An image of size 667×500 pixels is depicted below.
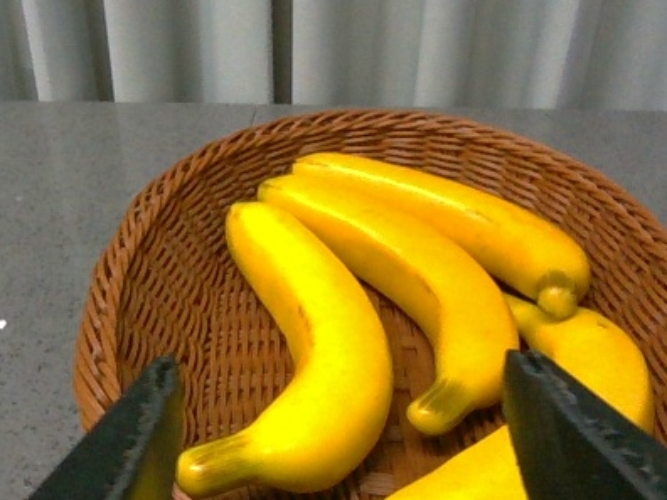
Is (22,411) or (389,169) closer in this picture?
(22,411)

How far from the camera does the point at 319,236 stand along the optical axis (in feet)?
1.227

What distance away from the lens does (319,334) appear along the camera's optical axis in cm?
29.3

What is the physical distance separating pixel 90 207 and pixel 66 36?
0.858ft

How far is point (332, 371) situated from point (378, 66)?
45.9 cm

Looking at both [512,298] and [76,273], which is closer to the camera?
[512,298]

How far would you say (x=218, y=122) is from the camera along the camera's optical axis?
1.971ft

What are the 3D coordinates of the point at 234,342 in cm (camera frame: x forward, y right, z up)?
(33.5, -5.0, -4.6)

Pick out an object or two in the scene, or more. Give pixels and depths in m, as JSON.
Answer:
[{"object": "basket", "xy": [145, 295], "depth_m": 0.301}]

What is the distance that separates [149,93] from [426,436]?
480 mm

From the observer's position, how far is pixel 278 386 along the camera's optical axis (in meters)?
0.315

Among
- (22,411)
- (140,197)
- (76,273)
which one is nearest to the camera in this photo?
(22,411)

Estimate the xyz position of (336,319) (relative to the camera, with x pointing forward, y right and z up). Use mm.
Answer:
(299, 0, -30)

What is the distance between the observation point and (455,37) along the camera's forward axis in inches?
24.78

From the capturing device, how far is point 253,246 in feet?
1.143

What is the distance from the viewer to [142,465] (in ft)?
0.252

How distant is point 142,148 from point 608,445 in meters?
0.512

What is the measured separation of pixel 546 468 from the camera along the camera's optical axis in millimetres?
90
